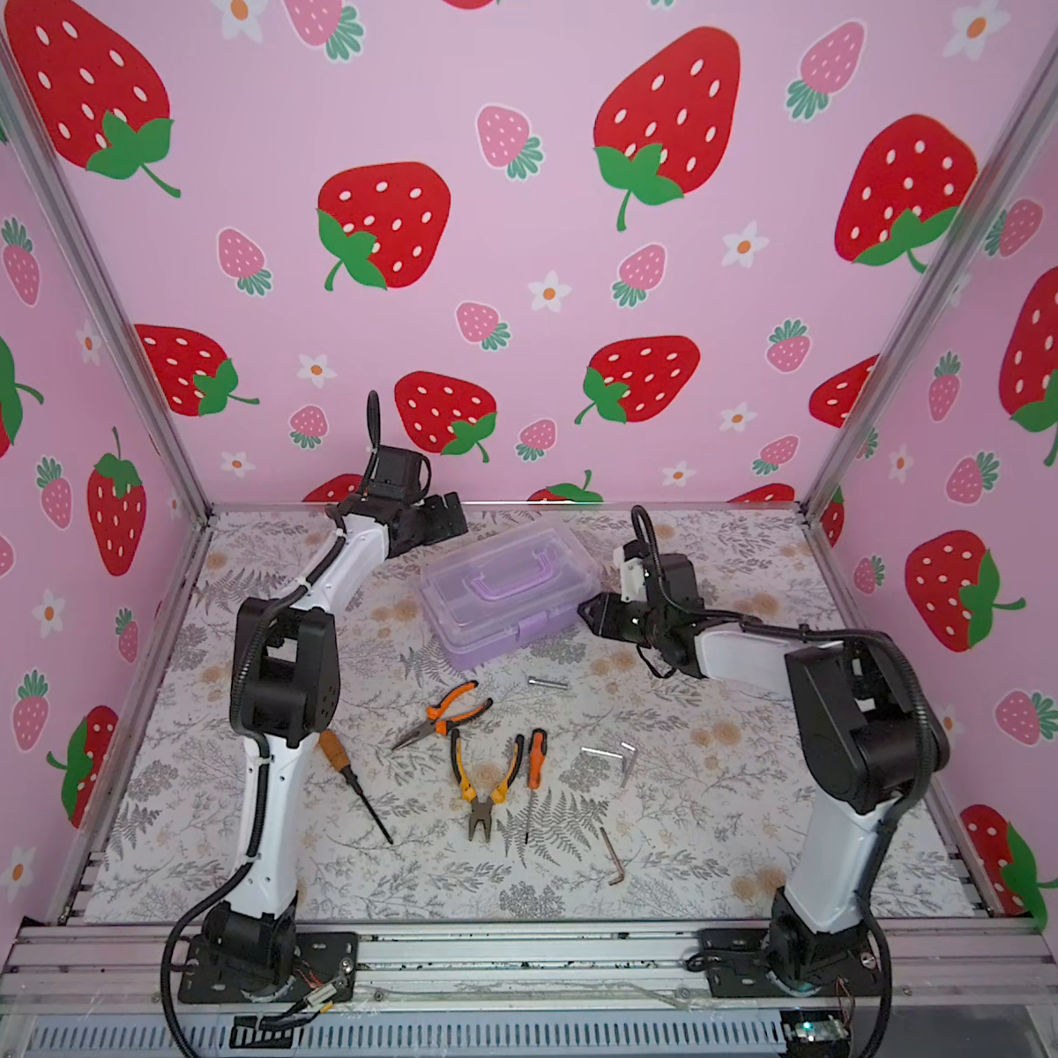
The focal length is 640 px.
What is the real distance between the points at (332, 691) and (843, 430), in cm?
100.6
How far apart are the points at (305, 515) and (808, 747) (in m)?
0.953
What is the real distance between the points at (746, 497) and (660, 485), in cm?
18.4
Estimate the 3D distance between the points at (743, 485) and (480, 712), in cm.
70.2
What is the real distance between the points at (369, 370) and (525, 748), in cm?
65.0
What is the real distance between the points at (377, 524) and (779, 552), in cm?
79.5
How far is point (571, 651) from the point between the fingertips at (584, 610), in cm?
7.6
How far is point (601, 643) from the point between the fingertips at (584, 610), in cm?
7.7
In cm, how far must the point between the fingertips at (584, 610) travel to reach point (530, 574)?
10.5
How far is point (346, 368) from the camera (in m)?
1.062
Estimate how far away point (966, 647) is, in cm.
88.8
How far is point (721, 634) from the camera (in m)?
0.716
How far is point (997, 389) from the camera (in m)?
0.836
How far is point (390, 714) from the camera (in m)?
0.969
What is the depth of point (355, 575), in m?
0.718
